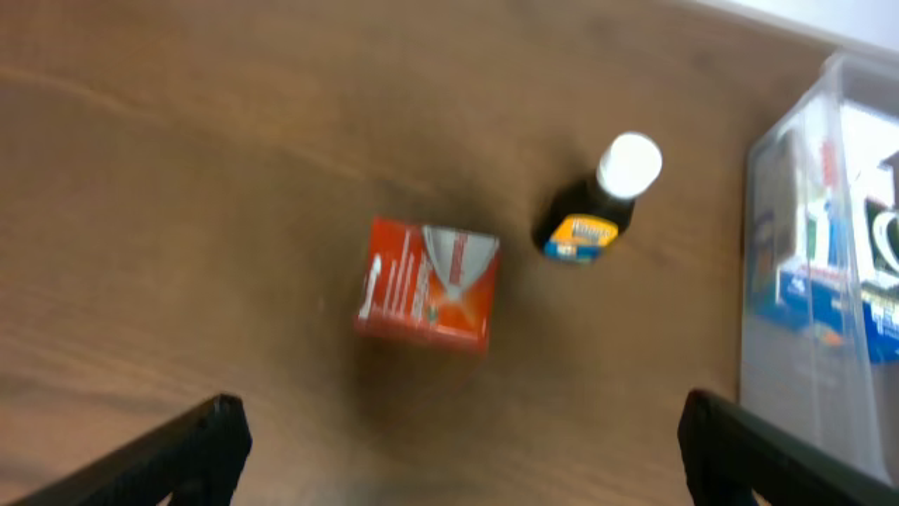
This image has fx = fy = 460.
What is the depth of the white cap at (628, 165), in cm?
24.4
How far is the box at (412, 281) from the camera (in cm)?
28.3
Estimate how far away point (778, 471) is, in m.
0.067
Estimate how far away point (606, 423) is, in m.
0.294
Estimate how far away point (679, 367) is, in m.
0.318
